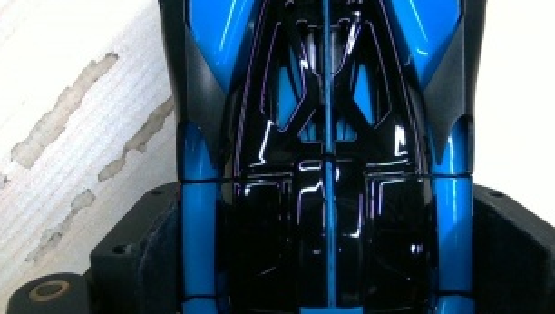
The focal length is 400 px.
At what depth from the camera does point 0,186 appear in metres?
0.124

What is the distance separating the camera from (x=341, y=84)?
0.071m

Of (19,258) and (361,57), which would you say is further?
(19,258)

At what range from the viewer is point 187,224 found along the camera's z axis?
0.073m

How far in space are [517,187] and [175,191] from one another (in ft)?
0.327

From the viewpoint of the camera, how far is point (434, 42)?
0.069m

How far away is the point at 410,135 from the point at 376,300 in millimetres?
30

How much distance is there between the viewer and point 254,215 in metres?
0.071

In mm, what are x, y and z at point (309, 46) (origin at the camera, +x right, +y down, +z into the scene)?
(6, -20, 72)

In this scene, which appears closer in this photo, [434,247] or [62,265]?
[434,247]

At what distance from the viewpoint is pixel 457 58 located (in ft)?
0.226

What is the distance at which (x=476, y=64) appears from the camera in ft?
0.229

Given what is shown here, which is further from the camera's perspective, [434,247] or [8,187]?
[8,187]

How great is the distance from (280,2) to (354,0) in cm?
1.3

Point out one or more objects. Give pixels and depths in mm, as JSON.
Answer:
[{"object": "blue toy car", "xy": [325, 187], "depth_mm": 69}]

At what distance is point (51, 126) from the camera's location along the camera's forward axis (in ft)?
0.409

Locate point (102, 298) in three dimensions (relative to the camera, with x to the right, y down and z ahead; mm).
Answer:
(-28, 22, 61)
